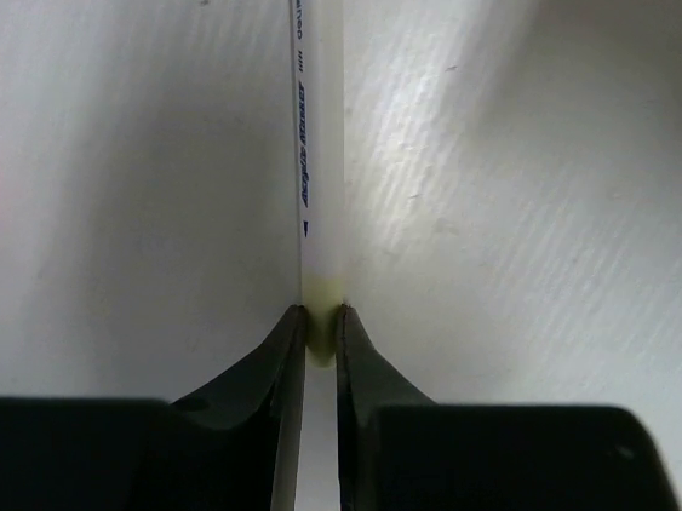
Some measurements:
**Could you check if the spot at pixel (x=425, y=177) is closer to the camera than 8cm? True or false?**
False

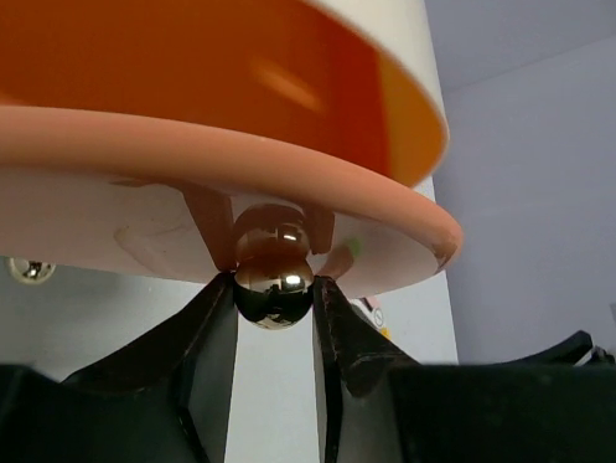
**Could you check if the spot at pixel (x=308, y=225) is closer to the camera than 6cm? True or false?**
False

